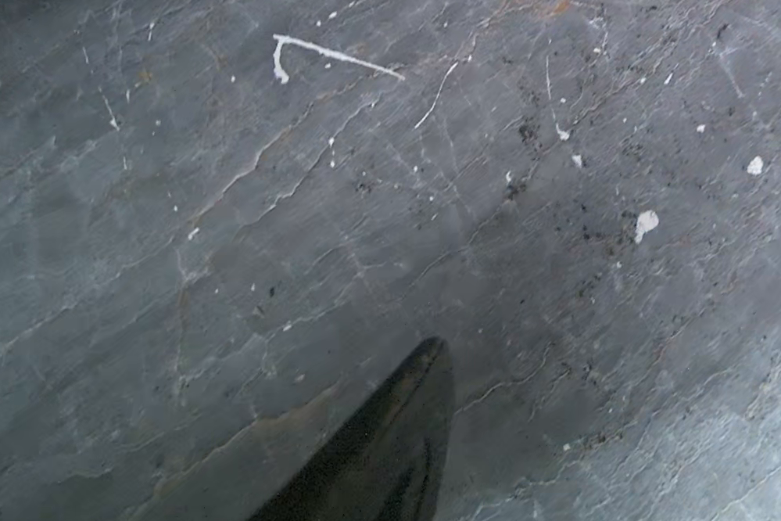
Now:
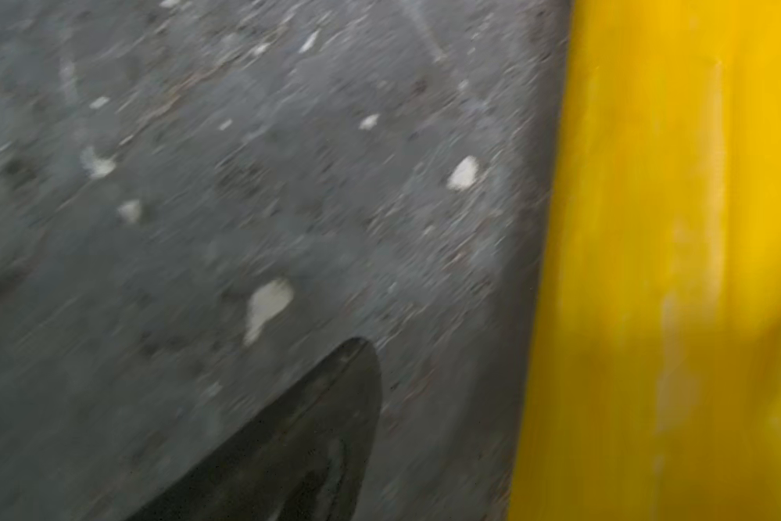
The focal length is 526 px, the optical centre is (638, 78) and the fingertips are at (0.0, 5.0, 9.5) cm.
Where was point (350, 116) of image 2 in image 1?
[690, 124]
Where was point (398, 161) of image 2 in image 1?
[717, 153]
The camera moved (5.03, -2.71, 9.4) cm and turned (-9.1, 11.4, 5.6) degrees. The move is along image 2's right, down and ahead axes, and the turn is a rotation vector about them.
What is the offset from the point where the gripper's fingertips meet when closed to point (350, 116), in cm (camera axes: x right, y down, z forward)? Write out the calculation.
Same point in image 1: (690, 124)
Lens distortion: small
Corrected for the turn = (690, 124) rotated by (9.1, -11.4, -5.6) degrees = (585, 40)
Disparity in x = 585 - 350 = 235 px
Pixels from centre = 585 - 638 = -53 px
Depth = (focal length * move right - pixels from centre * move ahead) / disparity = (526 * 5.03 - (-53) * 9.4) / 235 = (2645.78 - (-498.2)) / 235 = 3143.98 / 235 = 13.4 cm
Right of the camera = (x - centre x) * depth / focal length = (350 - 638) * 13.4 / 526 = -7.3 cm
Down from the camera = (y - centre y) * depth / focal length = (116 - 78) * 13.4 / 526 = 1.0 cm
From the fingertips = (right, down, depth) - fingertips = (-7.3, 1.0, 13.4) - (0.0, 5.0, 9.5) = (-7.3, -4.0, 3.9) cm
If I closed now, would that point be between the fingertips? no
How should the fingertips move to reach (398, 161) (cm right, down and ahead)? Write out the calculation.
Same point in image 1: (717, 153)
Lens distortion: small
Corrected for the turn = (717, 153) rotated by (9.1, -11.4, -5.6) degrees = (614, 66)
Disparity in x = 614 - 398 = 216 px
Pixels from centre = 614 - 638 = -24 px
Depth = (focal length * move right - pixels from centre * move ahead) / disparity = (526 * 5.03 - (-24) * 9.4) / 216 = (2645.78 - (-225.6)) / 216 = 2871.38 / 216 = 13.3 cm
Right of the camera = (x - centre x) * depth / focal length = (398 - 638) * 13.3 / 526 = -6.1 cm
Down from the camera = (y - centre y) * depth / focal length = (161 - 78) * 13.3 / 526 = 2.1 cm
From the fingertips = (right, down, depth) - fingertips = (-6.1, 2.1, 13.3) - (0.0, 5.0, 9.5) = (-6.1, -2.9, 3.8) cm
If I closed now, would that point be between the fingertips? no
